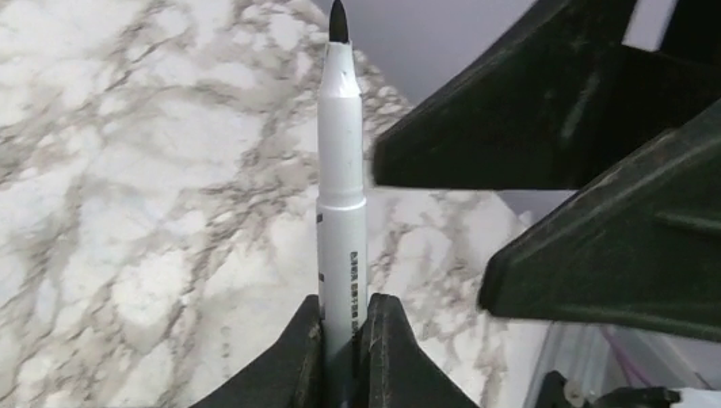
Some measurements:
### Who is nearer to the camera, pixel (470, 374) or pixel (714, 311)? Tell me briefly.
Looks like pixel (714, 311).

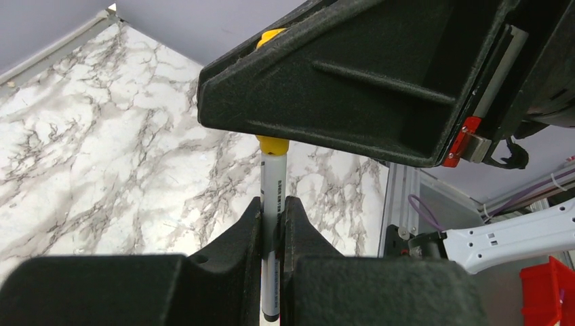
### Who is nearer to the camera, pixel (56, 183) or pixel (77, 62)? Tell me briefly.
Looks like pixel (56, 183).

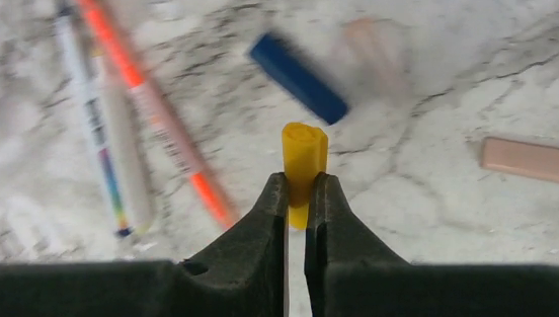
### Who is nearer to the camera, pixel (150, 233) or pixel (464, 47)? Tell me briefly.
Looks like pixel (464, 47).

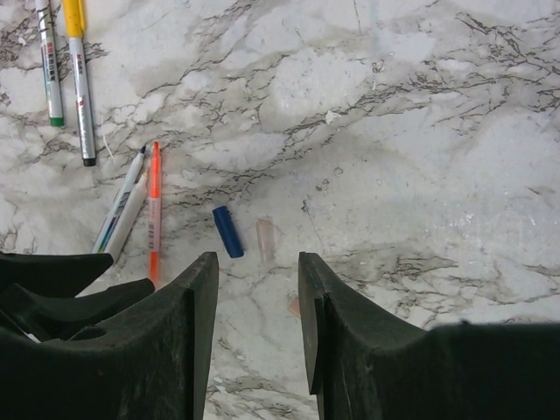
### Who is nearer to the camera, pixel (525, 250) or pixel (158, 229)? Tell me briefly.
Looks like pixel (525, 250).

